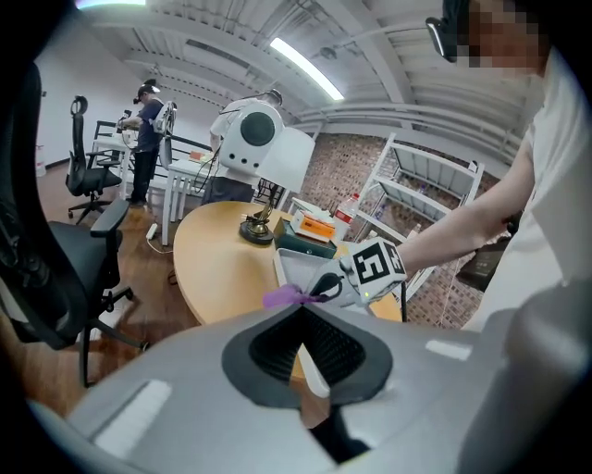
<question>For the point at column 293, row 266 and the spot at column 337, row 218, whose distance to the camera is larger?</question>
<answer>the spot at column 337, row 218</answer>
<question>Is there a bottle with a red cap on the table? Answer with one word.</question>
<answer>Yes</answer>
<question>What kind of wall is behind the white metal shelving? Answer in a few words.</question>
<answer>A brick wall</answer>
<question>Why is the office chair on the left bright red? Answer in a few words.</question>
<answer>It's black, not red.</answer>
<question>I need the actual distance from the spot at column 353, row 130 to the point at column 293, row 266, not the on-screen one. Measure in metres.</question>
<answer>roughly 2.862 m</answer>
<question>What's the camera's distance to the spot at column 276, row 146 in metres?</question>
<answer>roughly 0.360 m</answer>
